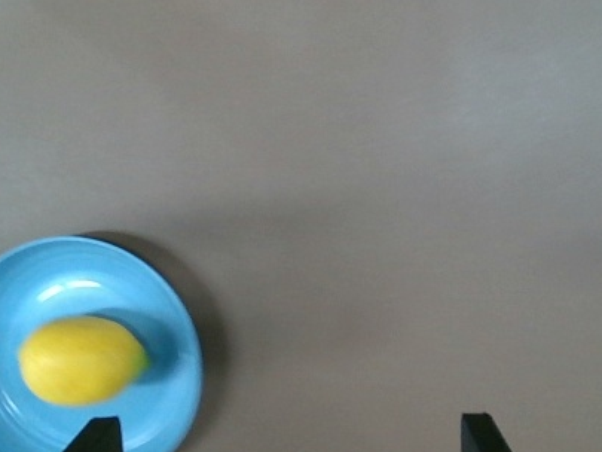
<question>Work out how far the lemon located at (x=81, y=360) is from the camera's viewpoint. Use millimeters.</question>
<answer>About 411mm.</answer>
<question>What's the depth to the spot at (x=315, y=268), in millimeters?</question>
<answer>About 438mm.</answer>
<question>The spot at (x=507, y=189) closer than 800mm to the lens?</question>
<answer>Yes.</answer>
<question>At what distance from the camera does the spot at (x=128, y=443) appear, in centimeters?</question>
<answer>About 46.4cm.</answer>
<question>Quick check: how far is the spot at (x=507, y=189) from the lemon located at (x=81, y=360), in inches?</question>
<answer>About 12.9in.</answer>
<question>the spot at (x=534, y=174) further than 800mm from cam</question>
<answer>No.</answer>
